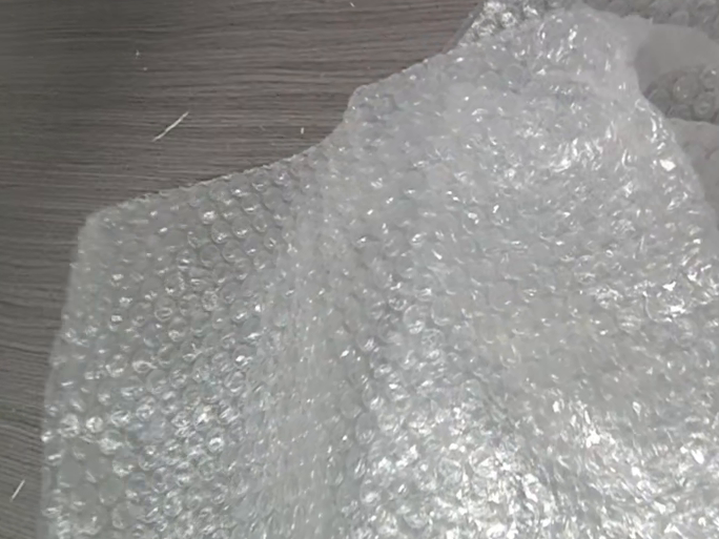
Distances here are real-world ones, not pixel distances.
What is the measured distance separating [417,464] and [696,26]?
0.181 meters

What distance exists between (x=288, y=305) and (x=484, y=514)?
0.401ft

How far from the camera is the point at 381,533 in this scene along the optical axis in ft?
0.857

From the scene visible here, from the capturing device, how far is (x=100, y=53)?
1.478 feet

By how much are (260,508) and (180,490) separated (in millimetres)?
46

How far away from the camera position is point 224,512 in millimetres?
316

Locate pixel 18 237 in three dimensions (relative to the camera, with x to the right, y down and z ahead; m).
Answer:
(-0.175, -0.018, 0.448)

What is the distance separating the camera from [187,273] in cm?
35.7

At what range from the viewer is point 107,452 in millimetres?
366

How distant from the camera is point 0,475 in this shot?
40.6cm

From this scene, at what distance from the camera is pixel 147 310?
366 millimetres

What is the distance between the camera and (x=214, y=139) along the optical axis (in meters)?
0.372

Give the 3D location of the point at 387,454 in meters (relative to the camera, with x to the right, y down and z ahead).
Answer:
(0.013, 0.061, 0.266)

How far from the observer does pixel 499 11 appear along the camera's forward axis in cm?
28.9

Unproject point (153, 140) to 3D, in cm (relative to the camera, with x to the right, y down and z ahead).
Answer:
(-9.9, -6.3, 40.2)

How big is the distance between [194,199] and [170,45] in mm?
99
